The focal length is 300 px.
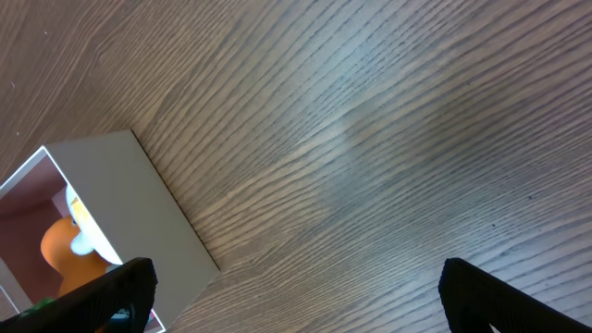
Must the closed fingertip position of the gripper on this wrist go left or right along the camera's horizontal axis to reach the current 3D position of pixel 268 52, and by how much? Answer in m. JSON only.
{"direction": "left", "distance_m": 0.021}

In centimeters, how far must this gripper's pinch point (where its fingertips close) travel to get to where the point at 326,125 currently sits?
18.6

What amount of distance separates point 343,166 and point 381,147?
3.7cm

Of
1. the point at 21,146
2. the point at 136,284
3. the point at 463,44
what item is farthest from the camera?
the point at 21,146

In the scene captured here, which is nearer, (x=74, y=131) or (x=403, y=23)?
(x=403, y=23)

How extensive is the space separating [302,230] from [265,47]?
17.5cm

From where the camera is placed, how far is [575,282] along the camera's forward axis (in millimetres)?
235

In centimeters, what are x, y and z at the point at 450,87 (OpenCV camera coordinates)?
(12.0, -5.9, 22.7)

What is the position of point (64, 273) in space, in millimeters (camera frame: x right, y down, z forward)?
(-261, 123, 339)

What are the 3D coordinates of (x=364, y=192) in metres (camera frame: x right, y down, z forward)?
(0.064, 0.025, 0.269)

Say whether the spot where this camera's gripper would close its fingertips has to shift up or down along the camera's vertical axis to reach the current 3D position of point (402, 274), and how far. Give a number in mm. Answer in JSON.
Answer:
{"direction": "down", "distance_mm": 66}

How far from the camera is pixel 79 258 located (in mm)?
338

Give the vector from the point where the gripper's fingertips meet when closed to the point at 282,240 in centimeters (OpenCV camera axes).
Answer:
(-1.1, 4.2, 21.3)

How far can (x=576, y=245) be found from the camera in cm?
22.8

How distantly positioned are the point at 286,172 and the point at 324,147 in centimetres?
4.5

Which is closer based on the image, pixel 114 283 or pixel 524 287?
pixel 114 283

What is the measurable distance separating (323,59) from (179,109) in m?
0.154

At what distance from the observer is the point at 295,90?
0.265 metres

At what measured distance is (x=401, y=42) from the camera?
0.230 meters

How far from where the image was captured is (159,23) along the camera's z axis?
289 mm

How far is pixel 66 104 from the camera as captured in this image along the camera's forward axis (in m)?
0.352

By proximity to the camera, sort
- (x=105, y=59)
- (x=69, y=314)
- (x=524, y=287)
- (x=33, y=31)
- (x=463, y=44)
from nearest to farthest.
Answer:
(x=69, y=314) → (x=463, y=44) → (x=524, y=287) → (x=105, y=59) → (x=33, y=31)

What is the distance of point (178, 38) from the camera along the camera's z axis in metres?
0.287

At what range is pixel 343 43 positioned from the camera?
24.3cm

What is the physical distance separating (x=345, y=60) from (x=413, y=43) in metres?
0.052

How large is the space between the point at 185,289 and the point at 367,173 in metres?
0.207

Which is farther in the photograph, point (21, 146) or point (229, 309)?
point (21, 146)
